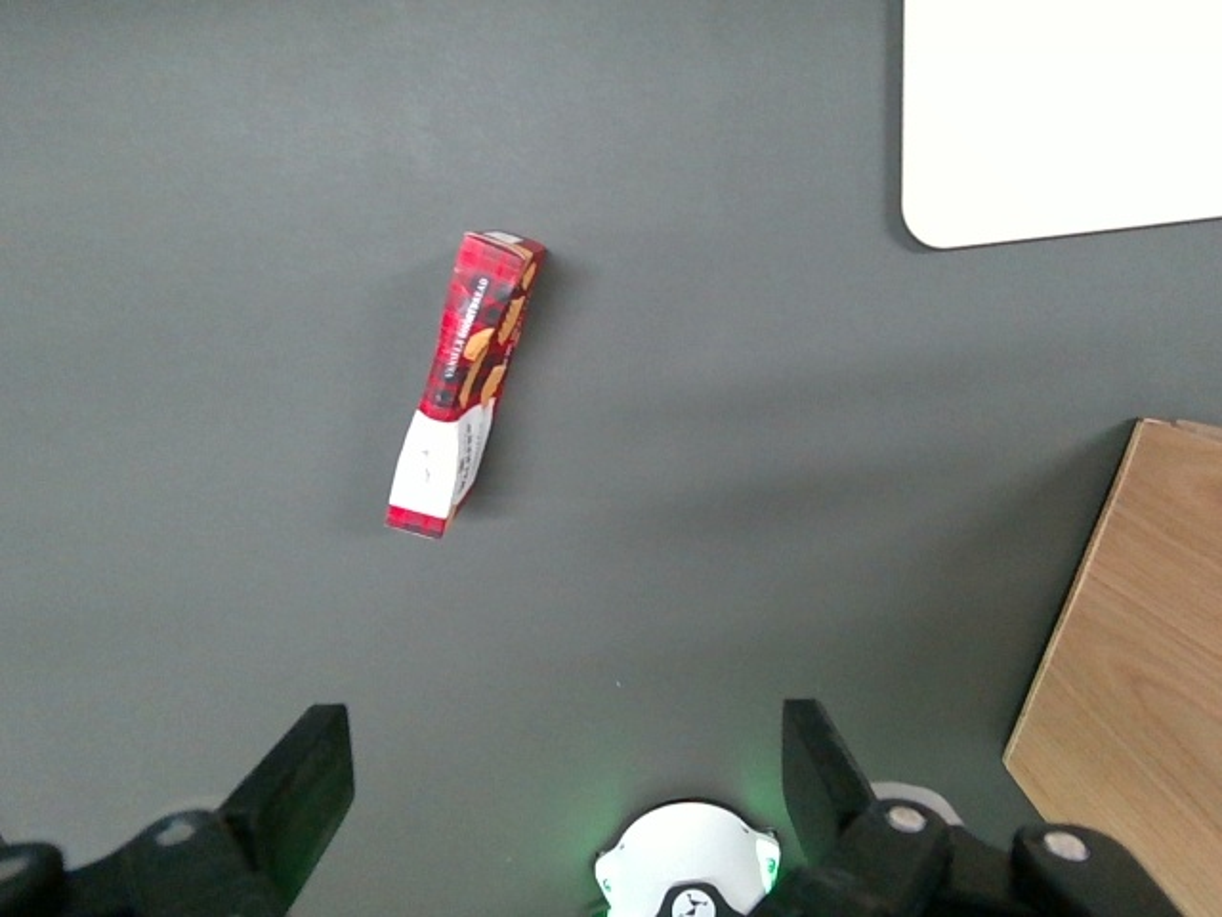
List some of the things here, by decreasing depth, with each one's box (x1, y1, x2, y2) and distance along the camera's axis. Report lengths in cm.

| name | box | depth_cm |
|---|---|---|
| white board | [901, 0, 1222, 248] | 52.7 |
| red snack box | [386, 231, 546, 539] | 46.2 |

